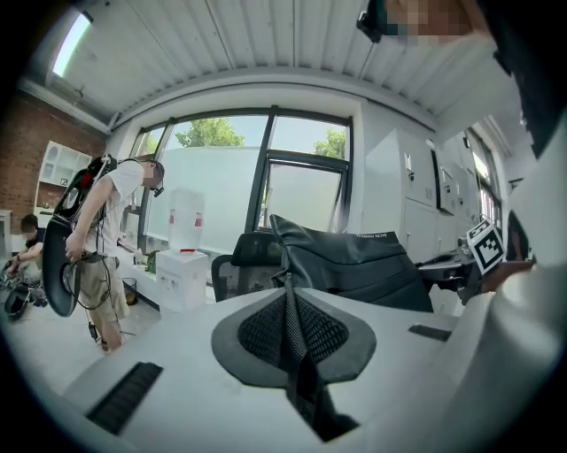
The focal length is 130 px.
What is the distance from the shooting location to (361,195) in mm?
989

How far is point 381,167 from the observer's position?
2.374 feet

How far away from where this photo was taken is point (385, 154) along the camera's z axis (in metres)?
0.67

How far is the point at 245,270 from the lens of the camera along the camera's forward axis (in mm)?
614

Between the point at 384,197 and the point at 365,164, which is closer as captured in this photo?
the point at 384,197

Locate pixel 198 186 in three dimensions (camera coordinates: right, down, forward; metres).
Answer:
(-0.991, -0.453, 1.331)

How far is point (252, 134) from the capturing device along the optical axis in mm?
1323

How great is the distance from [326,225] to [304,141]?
957 millimetres

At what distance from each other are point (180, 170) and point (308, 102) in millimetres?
1721

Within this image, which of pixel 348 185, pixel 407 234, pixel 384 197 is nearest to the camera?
pixel 407 234

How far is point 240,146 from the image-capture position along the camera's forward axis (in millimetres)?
1321

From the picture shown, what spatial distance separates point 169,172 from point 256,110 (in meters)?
1.37

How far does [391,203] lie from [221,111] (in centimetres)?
208.8

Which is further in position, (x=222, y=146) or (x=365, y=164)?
(x=222, y=146)

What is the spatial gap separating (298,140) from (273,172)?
0.46m

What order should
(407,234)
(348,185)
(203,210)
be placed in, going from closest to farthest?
(407,234), (203,210), (348,185)

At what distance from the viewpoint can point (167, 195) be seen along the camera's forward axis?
1360 mm

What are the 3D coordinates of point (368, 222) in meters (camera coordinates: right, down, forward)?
(0.575, -0.024, 0.831)

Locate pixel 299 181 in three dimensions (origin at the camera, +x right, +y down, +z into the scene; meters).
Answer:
(0.154, -0.467, 1.366)

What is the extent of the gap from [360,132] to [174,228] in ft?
5.78

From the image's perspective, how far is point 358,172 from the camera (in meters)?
1.07

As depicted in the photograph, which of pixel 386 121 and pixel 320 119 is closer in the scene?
pixel 386 121

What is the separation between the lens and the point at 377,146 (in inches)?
29.81
